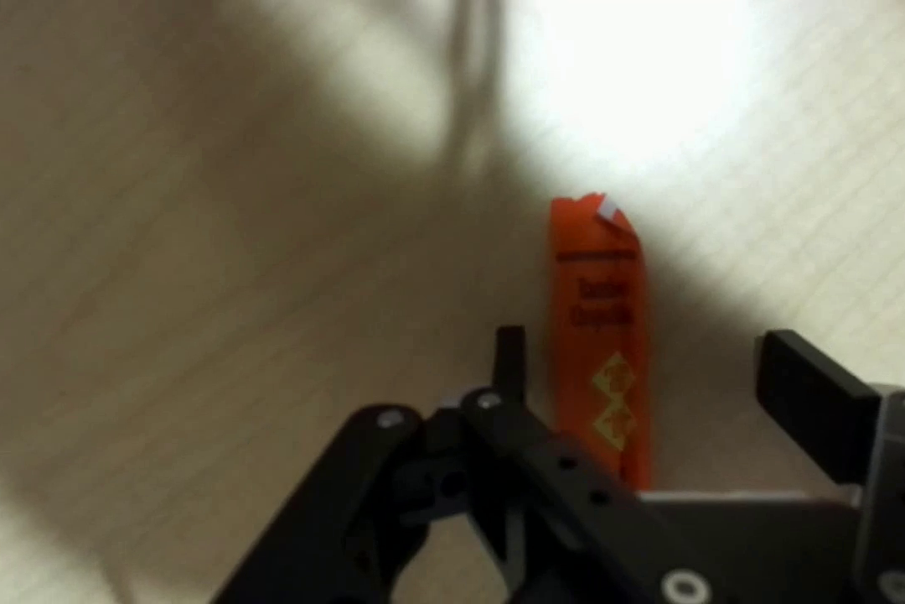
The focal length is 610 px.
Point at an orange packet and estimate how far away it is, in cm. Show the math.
Location: (598, 366)
Edge pixels: (552, 343), (648, 341)
Span in the image = sqrt((648 - 552)^2 + (343 - 341)^2) = 96 px
Actual span: about 2.6 cm
Depth = focal length * actual span / span in the image = 610 * 2.6 / 96 = 16.5 cm
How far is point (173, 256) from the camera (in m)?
0.173
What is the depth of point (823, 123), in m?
0.160
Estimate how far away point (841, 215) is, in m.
0.162
